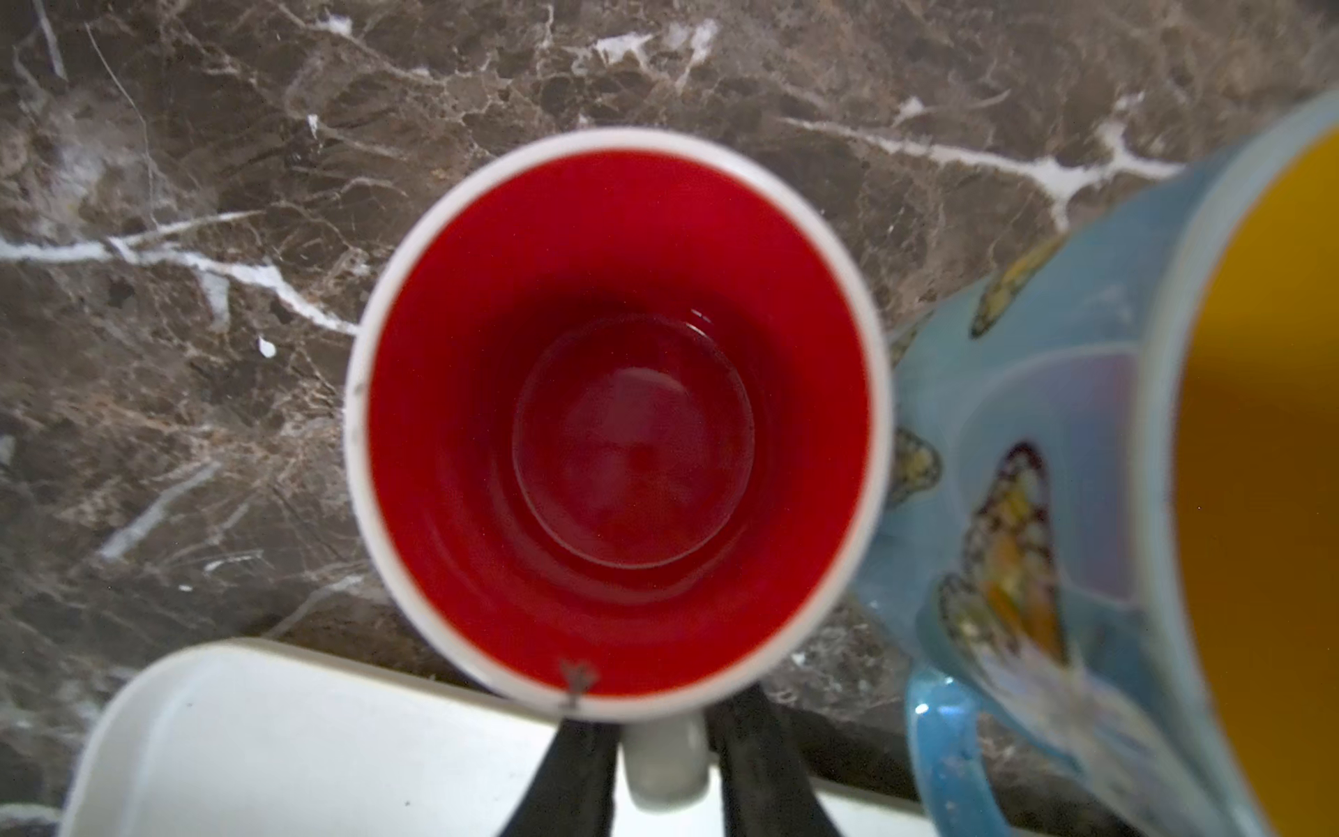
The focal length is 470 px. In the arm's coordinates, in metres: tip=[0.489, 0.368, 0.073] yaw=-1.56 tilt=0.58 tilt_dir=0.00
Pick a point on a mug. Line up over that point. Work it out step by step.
Mug: at (1048, 489)
Where the gripper would land: (663, 681)
Gap right in the picture ≈ 0.040 m
Gap up in the picture ≈ 0.037 m
Picture right, in the arm's axes = (cos(yaw), sin(yaw)) = (cos(-1.56), sin(-1.56)) = (0.011, -1.000)
Picture up, in the arm's axes = (-sin(yaw), cos(yaw)) = (1.000, 0.011)
Move = gap right × picture right + gap up × picture up = 0.040 × (0.011, -1.000) + 0.037 × (1.000, 0.011) = (0.037, -0.040) m
Goal = tip + move = (0.489, 0.368) + (0.037, -0.040) = (0.526, 0.328) m
Distance to move = √(0.037² + (-0.040)²) = 0.054 m
Lined up before the move (within 0.02 m)? 0.054 ≥ 0.02, so no
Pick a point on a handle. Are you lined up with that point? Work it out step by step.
Handle: at (955, 794)
Where the gripper would land: (663, 681)
Gap right in the picture ≈ 0.073 m
Gap up in the picture ≈ -0.037 m
Picture right, in the arm's axes = (cos(yaw), sin(yaw)) = (cos(-1.56), sin(-1.56)) = (0.011, -1.000)
Picture up, in the arm's axes = (-sin(yaw), cos(yaw)) = (1.000, 0.011)
Move = gap right × picture right + gap up × picture up = 0.073 × (0.011, -1.000) + (-0.037) × (1.000, 0.011) = (-0.036, -0.073) m
Goal = tip + move = (0.489, 0.368) + (-0.036, -0.073) = (0.453, 0.295) m
Distance to move = √((-0.036)² + (-0.073)²) = 0.081 m
Lined up (within 0.02 m)? 0.081 ≥ 0.02, so no
